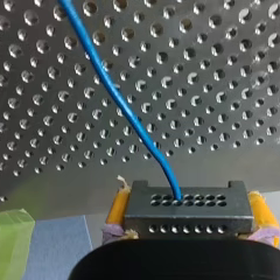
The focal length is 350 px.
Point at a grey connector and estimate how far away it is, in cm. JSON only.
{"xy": [187, 210], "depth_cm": 11.3}
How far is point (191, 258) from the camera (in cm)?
7.9
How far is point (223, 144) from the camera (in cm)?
30.8
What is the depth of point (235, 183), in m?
0.127
